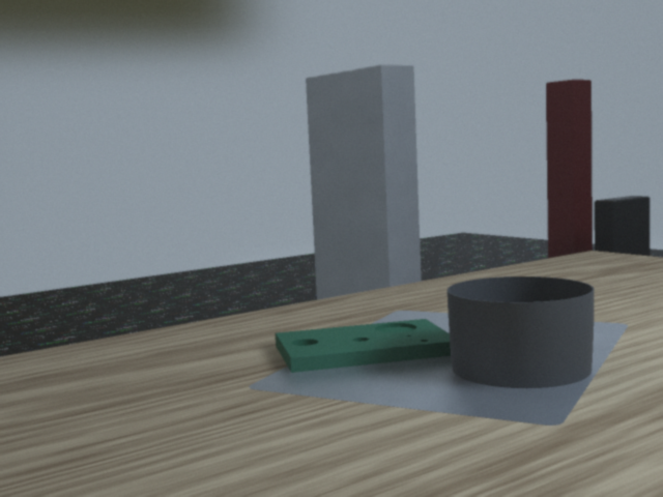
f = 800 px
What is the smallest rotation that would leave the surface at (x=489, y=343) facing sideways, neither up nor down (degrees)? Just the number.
2
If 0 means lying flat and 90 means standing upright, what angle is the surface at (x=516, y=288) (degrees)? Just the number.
89
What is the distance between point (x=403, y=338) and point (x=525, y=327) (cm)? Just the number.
16
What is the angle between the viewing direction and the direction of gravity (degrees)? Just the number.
83
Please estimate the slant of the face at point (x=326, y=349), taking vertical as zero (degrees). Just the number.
89
